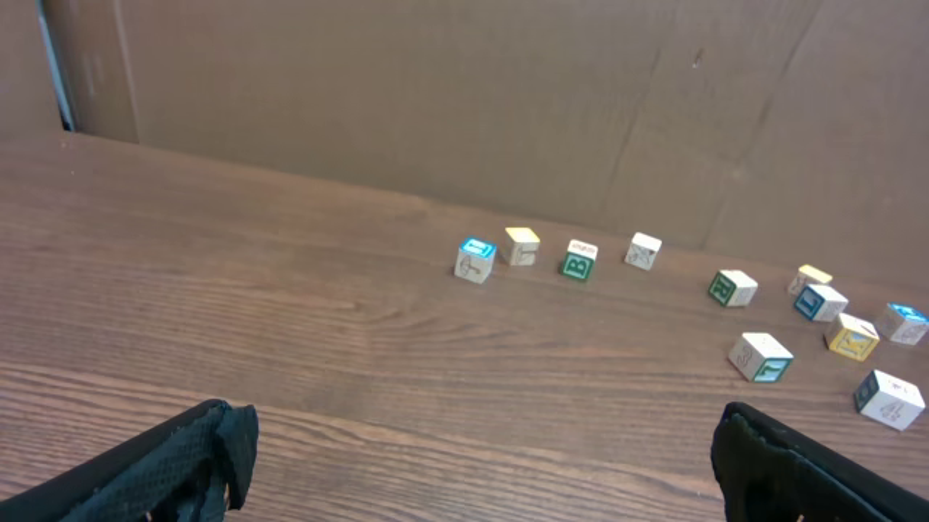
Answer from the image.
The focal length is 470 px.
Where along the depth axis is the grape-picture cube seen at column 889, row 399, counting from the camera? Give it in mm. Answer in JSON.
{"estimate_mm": 376}

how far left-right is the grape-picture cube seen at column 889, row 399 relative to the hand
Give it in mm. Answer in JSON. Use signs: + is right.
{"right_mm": 341}

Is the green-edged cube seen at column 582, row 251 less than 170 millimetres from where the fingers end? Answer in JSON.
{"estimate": false}

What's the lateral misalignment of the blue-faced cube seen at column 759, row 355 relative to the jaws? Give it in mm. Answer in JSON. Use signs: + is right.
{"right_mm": 247}

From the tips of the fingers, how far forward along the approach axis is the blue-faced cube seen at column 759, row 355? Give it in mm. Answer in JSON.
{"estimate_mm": 248}

